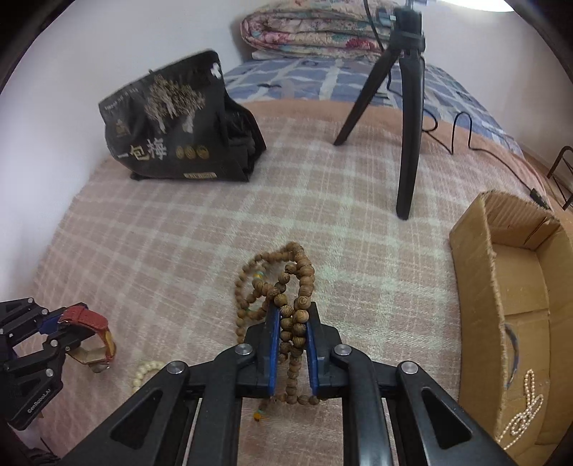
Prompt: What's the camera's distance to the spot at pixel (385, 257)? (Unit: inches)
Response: Roughly 6.7 inches

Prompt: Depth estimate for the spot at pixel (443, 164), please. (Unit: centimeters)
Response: Roughly 22.4 centimeters

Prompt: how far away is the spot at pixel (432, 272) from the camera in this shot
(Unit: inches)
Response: Roughly 6.2 inches

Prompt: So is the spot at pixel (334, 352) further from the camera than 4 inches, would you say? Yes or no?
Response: No

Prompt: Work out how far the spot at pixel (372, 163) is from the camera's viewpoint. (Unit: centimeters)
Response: Roughly 23.3 centimeters

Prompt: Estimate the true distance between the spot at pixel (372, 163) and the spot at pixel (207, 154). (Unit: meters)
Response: Roughly 0.186 meters

